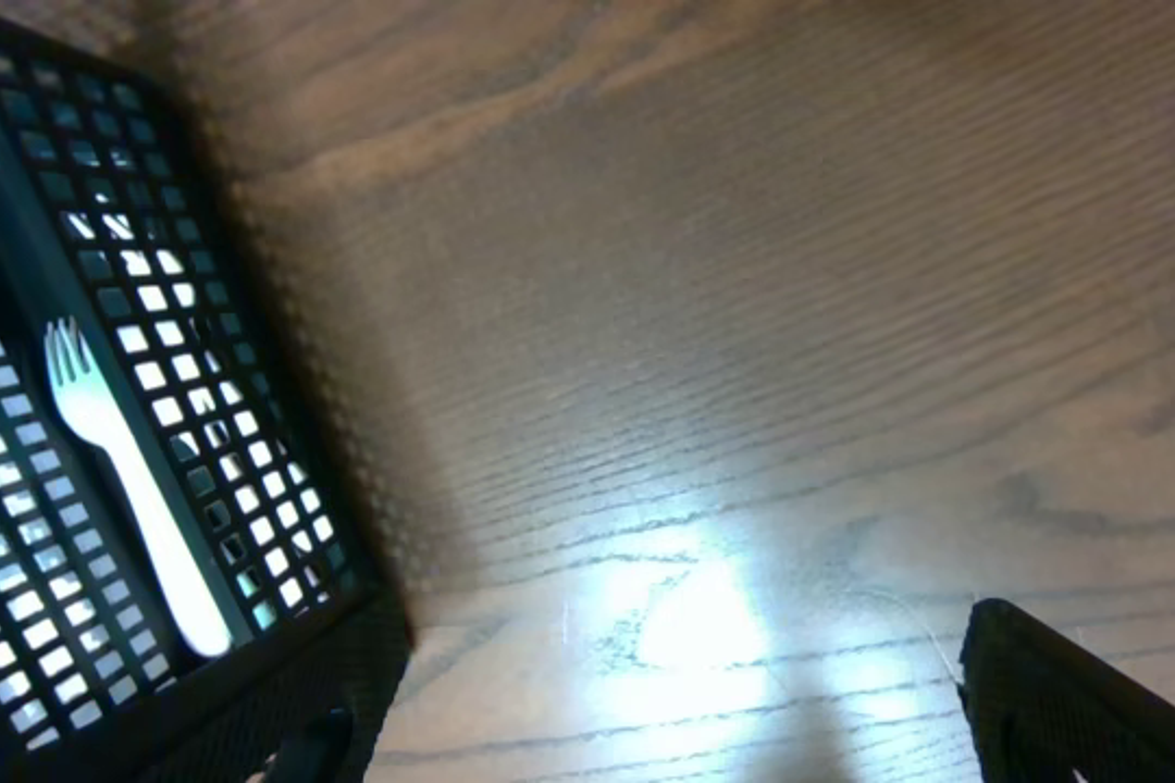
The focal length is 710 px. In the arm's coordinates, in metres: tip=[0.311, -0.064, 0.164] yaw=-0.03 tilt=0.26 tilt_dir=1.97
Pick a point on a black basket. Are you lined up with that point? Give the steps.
Black basket: at (109, 251)
Spot straight below the gripper: (729, 390)
Error right in the image ≈ -0.191 m
Error up in the image ≈ 0.051 m
Image right, in the arm's axes = (cos(yaw), sin(yaw)) = (cos(-0.03), sin(-0.03)) = (1.000, -0.030)
Image up, in the arm's axes = (-sin(yaw), cos(yaw)) = (0.030, 1.000)
Move = error right · image right + error up · image up = -0.191 · (1.000, -0.030) + 0.051 · (0.030, 1.000) = (-0.189, 0.057) m
Goal = tip + move = (0.311, -0.064) + (-0.189, 0.057) = (0.122, -0.007) m
Distance to move = √((-0.189)² + 0.057²) = 0.197 m
Lined up (within 0.02 m)? 0.197 ≥ 0.02, so no
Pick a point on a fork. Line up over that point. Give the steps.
Fork: at (85, 401)
Spot straight below the gripper: (729, 390)
Error right in the image ≈ -0.262 m
Error up in the image ≈ -0.009 m
Image right, in the arm's axes = (cos(yaw), sin(yaw)) = (cos(-0.03), sin(-0.03)) = (1.000, -0.030)
Image up, in the arm's axes = (-sin(yaw), cos(yaw)) = (0.030, 1.000)
Move = error right · image right + error up · image up = -0.262 · (1.000, -0.030) + (-0.009) · (0.030, 1.000) = (-0.262, -0.001) m
Goal = tip + move = (0.311, -0.064) + (-0.262, -0.001) = (0.049, -0.065) m
Distance to move = √((-0.262)² + (-0.001)²) = 0.262 m
Lined up before moving (within 0.02 m)? 0.262 ≥ 0.02, so no
